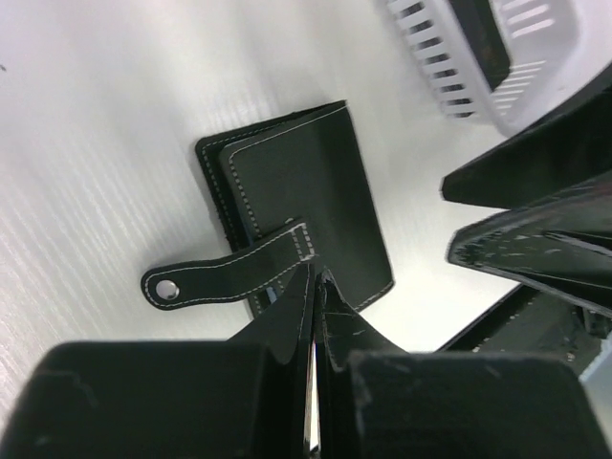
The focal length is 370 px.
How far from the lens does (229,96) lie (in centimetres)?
17.1

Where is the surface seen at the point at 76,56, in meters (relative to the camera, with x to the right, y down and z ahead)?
(-0.089, -0.066, 0.141)

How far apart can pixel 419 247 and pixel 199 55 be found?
167 mm

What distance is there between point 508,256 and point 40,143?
182 millimetres

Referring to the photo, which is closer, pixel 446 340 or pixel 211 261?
pixel 211 261

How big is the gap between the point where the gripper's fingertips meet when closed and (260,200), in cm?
4.3

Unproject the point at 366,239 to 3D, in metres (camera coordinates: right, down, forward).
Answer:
(0.029, 0.005, 0.197)

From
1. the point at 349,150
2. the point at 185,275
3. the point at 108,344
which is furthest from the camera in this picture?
the point at 349,150

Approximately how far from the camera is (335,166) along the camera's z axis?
18.2cm

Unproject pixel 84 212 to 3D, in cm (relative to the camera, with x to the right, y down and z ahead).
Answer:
(-9.1, -0.7, 15.0)

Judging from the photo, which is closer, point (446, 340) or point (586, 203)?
point (586, 203)

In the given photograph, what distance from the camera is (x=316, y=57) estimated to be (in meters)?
0.189

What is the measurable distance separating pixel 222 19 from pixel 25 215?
0.115 m

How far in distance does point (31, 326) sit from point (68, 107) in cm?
8.7

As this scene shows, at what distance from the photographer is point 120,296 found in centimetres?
16.0

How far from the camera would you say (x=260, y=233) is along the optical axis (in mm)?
168

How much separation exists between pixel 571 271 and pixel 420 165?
11.4cm

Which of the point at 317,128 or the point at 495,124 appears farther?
the point at 495,124

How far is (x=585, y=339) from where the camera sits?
0.347 m

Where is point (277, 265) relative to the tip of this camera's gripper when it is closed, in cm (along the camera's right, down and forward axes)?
(-1.6, -0.3, 2.4)

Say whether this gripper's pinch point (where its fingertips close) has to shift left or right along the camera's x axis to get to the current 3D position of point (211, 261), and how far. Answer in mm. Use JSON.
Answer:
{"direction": "left", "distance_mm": 44}

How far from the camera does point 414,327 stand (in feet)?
0.818

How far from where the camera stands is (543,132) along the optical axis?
16.2 centimetres

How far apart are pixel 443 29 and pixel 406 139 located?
61mm

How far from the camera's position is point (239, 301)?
18.7 centimetres

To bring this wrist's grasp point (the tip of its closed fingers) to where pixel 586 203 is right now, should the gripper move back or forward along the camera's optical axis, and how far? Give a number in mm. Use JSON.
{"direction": "back", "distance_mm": 29}

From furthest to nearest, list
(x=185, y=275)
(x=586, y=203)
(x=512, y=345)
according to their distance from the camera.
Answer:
(x=512, y=345) → (x=185, y=275) → (x=586, y=203)
